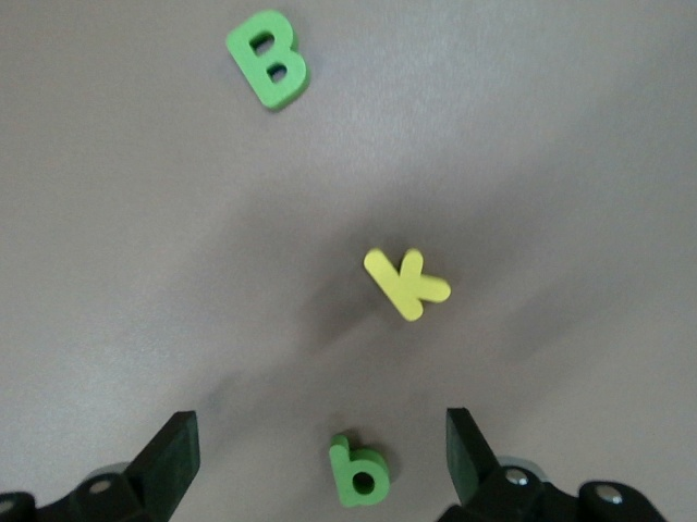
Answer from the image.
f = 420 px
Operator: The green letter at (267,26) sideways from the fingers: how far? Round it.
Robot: My estimate is 2cm to the left.
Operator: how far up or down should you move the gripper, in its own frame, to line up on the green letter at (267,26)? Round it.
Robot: The gripper should go 15cm up.
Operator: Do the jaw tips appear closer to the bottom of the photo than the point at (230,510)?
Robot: No.
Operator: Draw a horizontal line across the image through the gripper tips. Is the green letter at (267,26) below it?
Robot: No.
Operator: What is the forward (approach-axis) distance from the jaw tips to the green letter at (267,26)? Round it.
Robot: That'd be 1cm.
